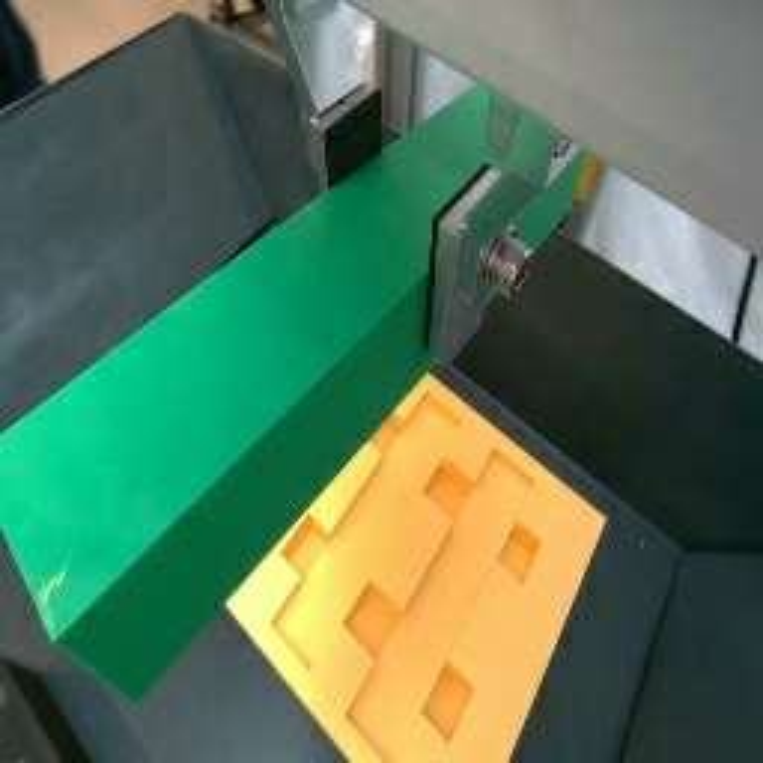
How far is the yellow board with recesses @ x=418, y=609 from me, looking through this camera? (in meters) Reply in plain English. I'd say 0.356 m.
